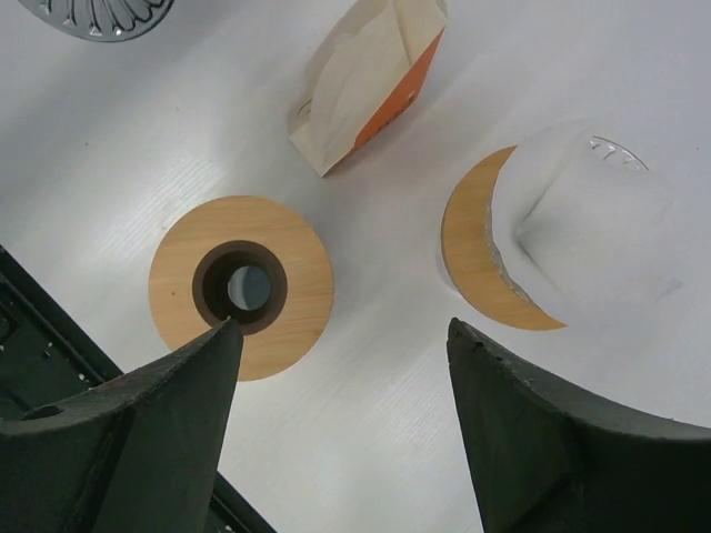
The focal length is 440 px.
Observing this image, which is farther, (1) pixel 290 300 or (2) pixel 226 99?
(2) pixel 226 99

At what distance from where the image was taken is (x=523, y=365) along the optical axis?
10.1 centimetres

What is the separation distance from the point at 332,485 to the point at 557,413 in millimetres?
388

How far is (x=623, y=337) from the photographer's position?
1.352 ft

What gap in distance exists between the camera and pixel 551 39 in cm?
42.4

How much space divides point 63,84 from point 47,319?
23.4 centimetres

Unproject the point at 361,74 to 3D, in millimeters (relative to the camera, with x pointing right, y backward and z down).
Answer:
(5, -331, -149)

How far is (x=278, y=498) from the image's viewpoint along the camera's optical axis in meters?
0.41

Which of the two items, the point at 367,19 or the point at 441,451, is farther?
the point at 441,451

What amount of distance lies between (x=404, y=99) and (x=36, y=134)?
366 mm

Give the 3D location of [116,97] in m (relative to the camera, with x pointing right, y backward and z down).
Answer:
(-0.238, -0.429, -0.173)

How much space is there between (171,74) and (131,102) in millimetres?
48

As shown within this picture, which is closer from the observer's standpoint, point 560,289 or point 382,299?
point 560,289

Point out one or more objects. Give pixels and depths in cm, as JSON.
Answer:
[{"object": "table", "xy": [241, 285], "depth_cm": 30.9}]

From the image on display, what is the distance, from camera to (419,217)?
420 mm

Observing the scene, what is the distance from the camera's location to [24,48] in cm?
43.2

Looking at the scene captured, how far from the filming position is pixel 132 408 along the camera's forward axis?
75mm

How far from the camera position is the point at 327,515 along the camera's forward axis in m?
0.41
